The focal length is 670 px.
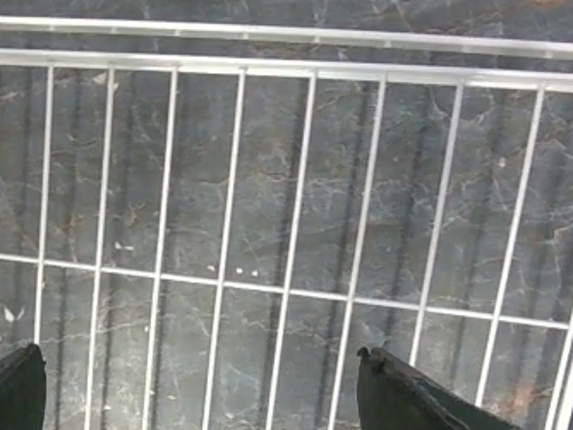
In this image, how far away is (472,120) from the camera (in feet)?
0.972

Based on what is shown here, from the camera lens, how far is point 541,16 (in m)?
0.290

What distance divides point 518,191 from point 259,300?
0.121 metres

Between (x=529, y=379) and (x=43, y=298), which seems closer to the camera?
(x=529, y=379)

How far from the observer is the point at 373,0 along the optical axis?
0.298 m

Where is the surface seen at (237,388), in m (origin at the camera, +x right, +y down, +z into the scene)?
(-0.024, 0.084, 0.318)

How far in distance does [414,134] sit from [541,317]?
9.6 centimetres

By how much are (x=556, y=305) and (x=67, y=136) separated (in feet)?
0.769

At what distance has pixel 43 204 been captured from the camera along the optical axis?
324 mm

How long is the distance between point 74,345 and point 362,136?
174mm

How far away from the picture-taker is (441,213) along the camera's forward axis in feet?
0.985

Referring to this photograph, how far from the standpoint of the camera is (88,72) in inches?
12.43

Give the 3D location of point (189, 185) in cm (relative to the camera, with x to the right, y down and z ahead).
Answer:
(-4.5, -1.3, 31.4)

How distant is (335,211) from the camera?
306 millimetres

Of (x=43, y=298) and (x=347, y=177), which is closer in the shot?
(x=347, y=177)

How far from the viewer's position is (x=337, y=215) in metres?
0.306

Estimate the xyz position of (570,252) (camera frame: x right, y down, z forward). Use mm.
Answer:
(118, 17, 295)

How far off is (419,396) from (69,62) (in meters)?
0.257

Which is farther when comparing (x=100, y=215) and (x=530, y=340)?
(x=100, y=215)

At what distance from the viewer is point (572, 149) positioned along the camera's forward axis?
11.51 inches

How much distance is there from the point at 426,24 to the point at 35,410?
23.0 centimetres
